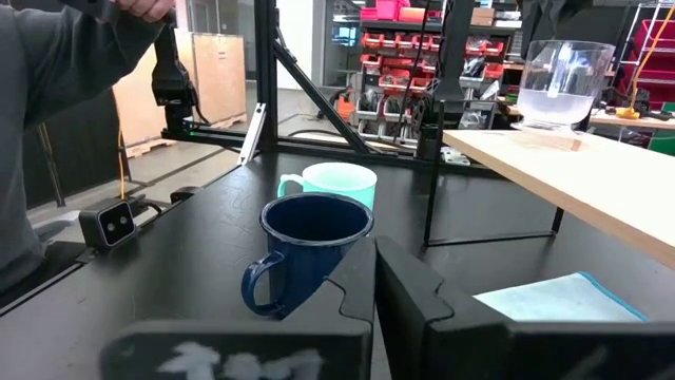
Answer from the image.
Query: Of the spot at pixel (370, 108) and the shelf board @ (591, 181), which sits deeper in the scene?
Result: the spot at pixel (370, 108)
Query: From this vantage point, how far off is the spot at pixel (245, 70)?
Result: 3.717 metres
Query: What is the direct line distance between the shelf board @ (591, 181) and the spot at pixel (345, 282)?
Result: 0.267 metres
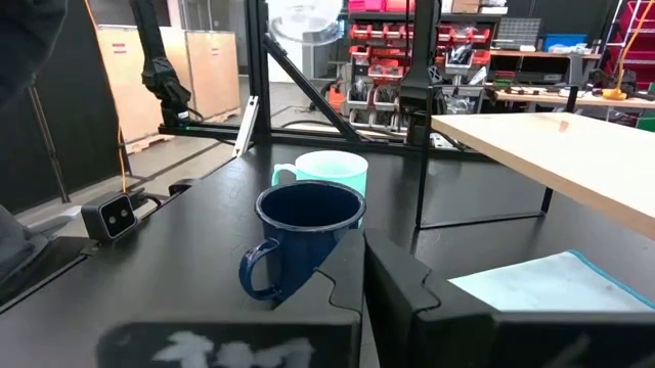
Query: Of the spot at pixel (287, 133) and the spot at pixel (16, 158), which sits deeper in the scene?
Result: the spot at pixel (16, 158)
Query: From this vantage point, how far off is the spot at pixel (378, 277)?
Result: 0.078 metres
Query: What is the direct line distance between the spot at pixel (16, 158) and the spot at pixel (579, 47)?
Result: 4.473 metres
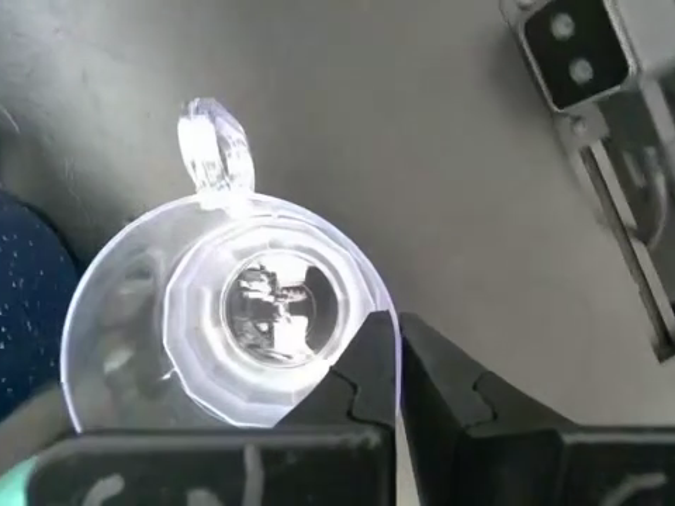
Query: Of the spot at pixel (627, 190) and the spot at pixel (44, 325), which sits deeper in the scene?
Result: the spot at pixel (627, 190)
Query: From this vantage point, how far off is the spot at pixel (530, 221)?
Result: 0.205 metres
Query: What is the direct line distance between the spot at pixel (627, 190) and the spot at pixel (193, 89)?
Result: 0.195 metres
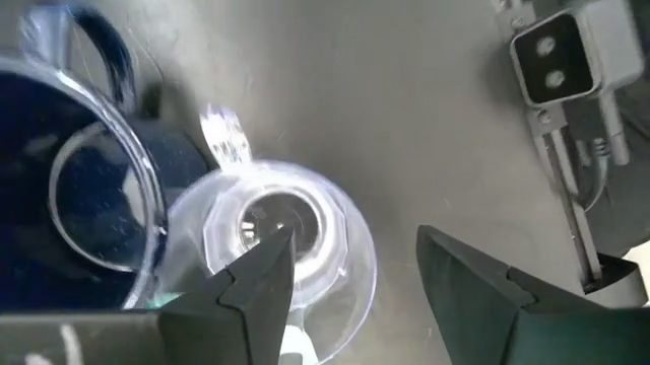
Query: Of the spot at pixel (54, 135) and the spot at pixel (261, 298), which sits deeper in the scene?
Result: the spot at pixel (54, 135)
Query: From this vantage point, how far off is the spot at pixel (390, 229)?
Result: 0.203 metres
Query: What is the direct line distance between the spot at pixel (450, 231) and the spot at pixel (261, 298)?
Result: 0.166 metres
